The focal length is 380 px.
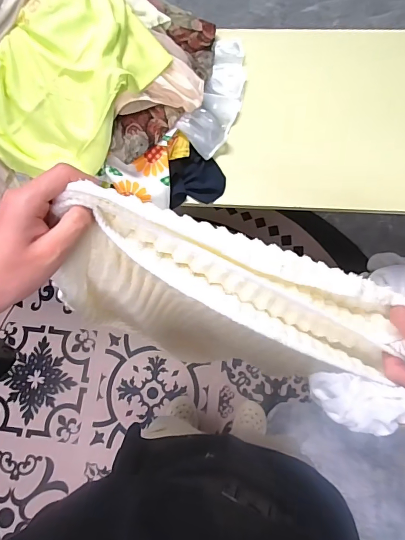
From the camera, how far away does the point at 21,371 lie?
4.803 ft

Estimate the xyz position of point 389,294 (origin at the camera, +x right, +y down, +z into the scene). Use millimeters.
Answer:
(185, 25, 383)

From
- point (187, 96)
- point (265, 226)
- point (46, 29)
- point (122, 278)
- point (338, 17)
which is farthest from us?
point (338, 17)

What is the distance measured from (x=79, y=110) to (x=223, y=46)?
0.451 metres

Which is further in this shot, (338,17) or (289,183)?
(338,17)

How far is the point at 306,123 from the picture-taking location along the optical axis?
1.302m

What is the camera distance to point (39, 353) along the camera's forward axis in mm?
1488

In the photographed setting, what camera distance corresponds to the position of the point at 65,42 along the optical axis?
26.54 inches

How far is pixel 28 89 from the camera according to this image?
2.264ft

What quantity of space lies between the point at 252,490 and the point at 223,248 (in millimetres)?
260

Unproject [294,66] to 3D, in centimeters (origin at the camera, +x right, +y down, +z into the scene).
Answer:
(30.0, -66.6, 125.7)

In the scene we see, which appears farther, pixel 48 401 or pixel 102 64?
pixel 48 401

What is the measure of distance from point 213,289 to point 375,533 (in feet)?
4.689

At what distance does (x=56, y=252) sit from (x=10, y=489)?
56.53 inches

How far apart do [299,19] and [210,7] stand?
47.8cm

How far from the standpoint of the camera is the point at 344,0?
203.4 centimetres

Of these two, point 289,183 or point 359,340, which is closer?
point 359,340

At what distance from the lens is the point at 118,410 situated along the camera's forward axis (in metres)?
1.419

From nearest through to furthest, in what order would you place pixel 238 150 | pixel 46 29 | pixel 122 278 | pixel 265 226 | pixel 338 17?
pixel 122 278, pixel 46 29, pixel 238 150, pixel 265 226, pixel 338 17

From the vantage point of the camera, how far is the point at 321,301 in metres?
0.370

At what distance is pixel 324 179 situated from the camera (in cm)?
138.0

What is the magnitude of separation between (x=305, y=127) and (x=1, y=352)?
1.242 metres

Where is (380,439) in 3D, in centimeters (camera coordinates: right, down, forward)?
(62.7, 59.8, 135.6)
